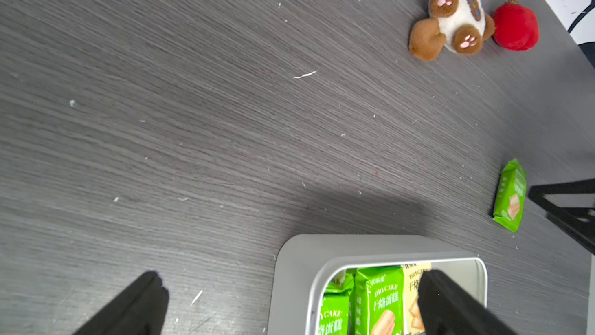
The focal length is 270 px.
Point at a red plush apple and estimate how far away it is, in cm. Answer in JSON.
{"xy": [517, 34], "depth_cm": 35.5}
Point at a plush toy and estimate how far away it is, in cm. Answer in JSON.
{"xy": [457, 28], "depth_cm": 28.7}
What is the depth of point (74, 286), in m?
0.154
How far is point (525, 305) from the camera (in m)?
0.389
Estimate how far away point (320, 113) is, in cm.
23.8
